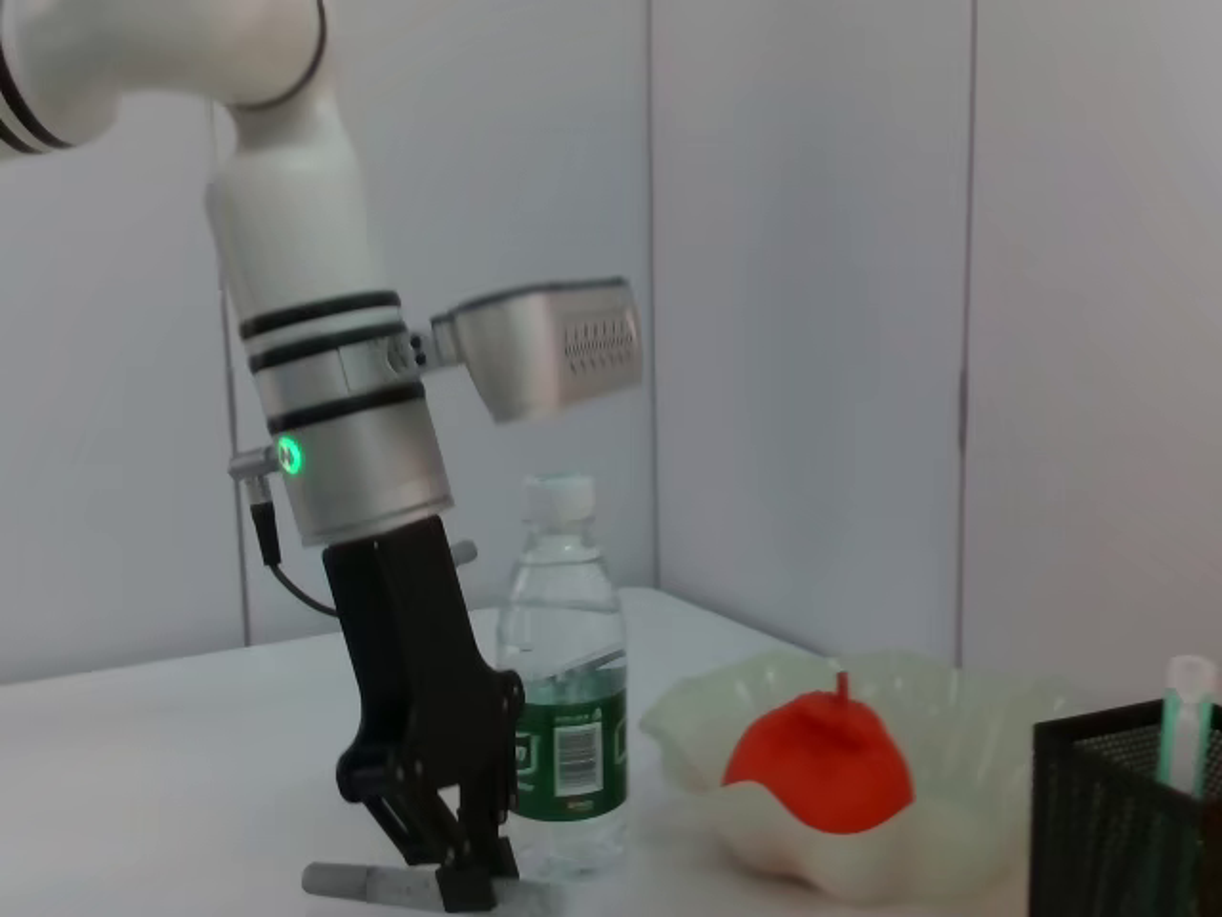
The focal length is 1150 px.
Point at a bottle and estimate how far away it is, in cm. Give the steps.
Location: (562, 635)
Endpoints: (559, 476), (566, 878)
Size in pixels = sqrt((566 - 559)^2 + (878 - 476)^2) = 402 px
Actual size ≈ 18.2 cm
Distance = focal length * actual size / size in pixels = 1150 * 18.2 / 402 = 52.1 cm
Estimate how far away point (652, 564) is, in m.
1.093
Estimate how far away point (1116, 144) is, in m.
0.589
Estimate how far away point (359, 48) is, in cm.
91.2
